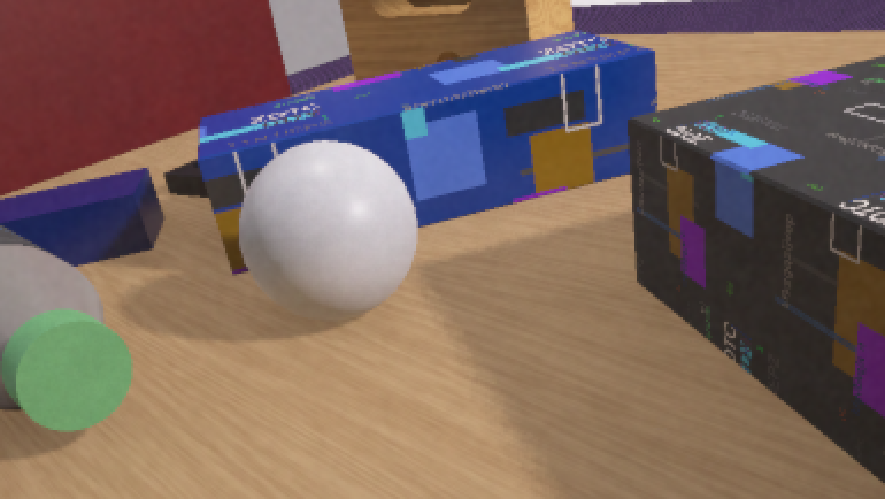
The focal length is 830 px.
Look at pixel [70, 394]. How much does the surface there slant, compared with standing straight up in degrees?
0°
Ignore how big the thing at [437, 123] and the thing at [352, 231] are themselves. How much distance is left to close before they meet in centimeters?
2.9 centimetres
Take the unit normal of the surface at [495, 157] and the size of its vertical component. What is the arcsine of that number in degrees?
0°
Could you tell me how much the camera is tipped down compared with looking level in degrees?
22°
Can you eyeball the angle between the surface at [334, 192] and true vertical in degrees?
42°
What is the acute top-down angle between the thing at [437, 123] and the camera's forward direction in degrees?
79°
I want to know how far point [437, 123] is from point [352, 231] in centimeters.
9.7 centimetres
